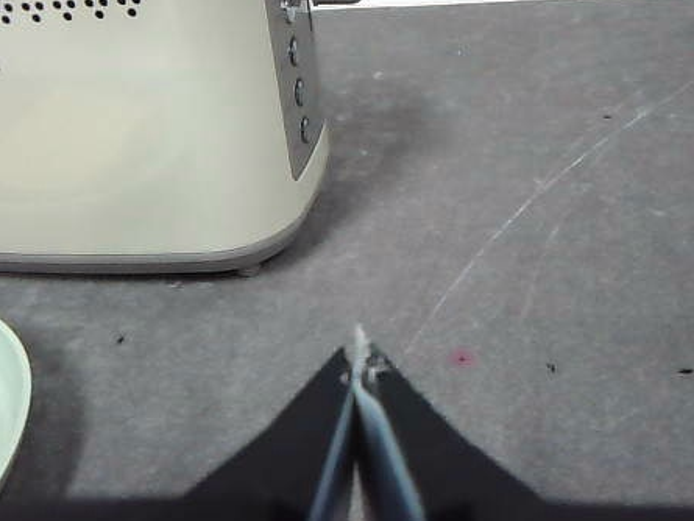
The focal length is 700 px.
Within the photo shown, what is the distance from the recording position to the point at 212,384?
0.990 ft

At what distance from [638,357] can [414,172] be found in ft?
0.627

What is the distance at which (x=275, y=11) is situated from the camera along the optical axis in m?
0.312

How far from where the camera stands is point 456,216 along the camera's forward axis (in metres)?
0.391

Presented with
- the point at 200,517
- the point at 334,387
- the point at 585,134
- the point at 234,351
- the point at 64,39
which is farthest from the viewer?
the point at 585,134

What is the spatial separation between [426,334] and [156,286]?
0.466 ft

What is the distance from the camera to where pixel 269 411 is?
0.287 metres

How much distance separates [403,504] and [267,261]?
0.956 feet

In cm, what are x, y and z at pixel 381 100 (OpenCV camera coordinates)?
(2.6, -12.3, 53.3)

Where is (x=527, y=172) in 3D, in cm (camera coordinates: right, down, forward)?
(11.0, -5.4, 42.5)

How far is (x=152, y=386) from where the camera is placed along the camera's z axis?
11.96 inches

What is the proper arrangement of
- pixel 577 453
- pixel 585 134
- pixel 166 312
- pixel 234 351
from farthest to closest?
pixel 585 134, pixel 166 312, pixel 234 351, pixel 577 453

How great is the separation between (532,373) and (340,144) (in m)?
0.240

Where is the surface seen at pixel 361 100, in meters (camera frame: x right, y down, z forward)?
(0.011, -0.123, 0.536)

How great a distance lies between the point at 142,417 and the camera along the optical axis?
29.0 centimetres

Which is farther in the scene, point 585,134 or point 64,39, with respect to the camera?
point 585,134

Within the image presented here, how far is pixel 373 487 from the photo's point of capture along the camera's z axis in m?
0.106

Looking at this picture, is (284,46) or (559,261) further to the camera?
(559,261)

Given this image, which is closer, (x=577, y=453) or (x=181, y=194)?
(x=577, y=453)

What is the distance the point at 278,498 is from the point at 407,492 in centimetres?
1.5

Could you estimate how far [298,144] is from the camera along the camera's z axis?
0.353 metres

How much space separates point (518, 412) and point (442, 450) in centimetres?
19.3

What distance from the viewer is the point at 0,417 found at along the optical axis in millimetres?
287
